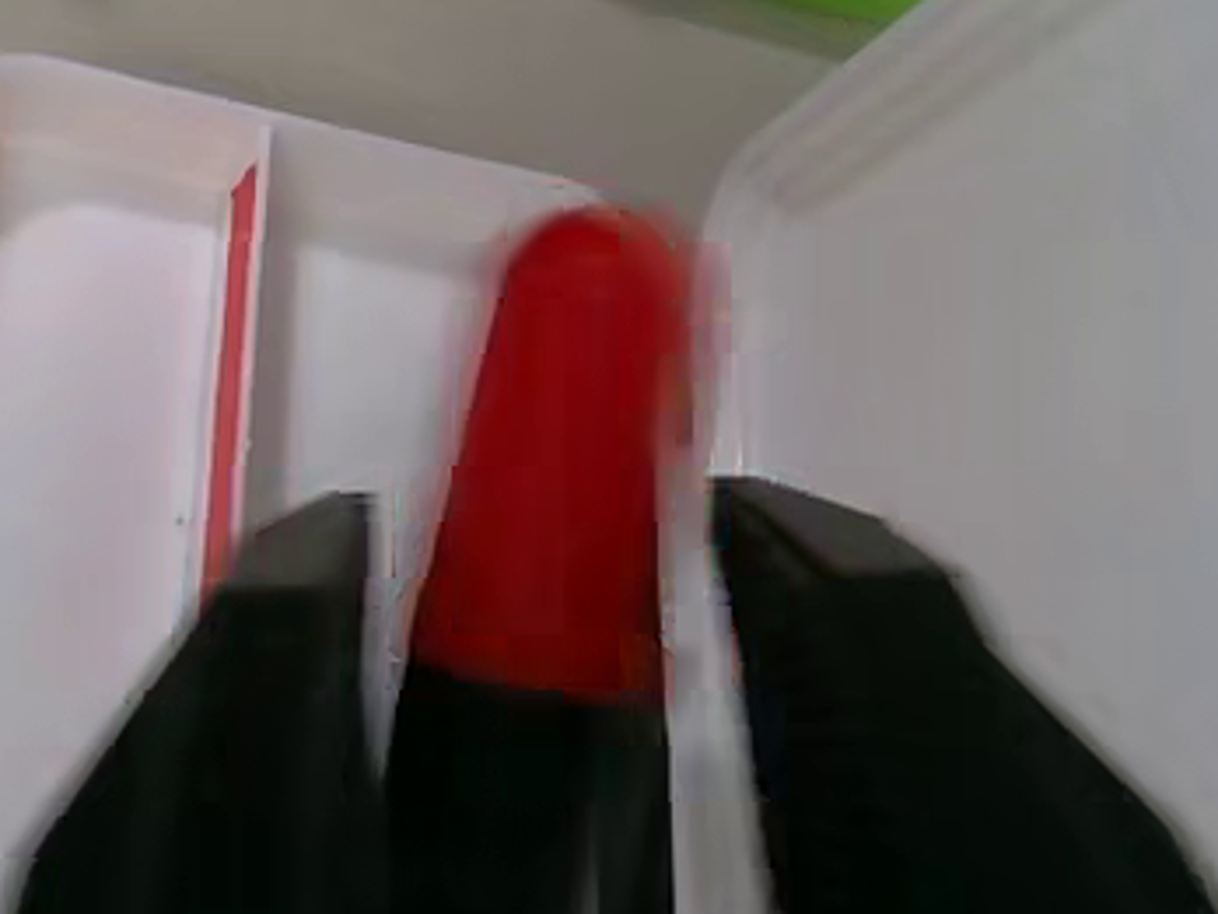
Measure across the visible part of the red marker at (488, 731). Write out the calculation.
Physical size ~ 2.2 cm
Opposite edges: (398, 715), (625, 757)
Size in pixels = sqrt((625 - 398)**2 + (757 - 715)**2) = 231 px
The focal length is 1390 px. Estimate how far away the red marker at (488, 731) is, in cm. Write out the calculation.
Depth = focal length * physical size / size in pixels = 1390 * 2.2 / 231 = 13.2 cm
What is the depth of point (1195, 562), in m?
0.098
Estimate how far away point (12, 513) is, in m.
0.139
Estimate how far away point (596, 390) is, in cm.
14.7
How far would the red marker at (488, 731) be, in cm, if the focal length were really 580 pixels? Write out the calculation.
Depth = focal length * physical size / size in pixels = 580 * 2.2 / 231 = 5.5 cm
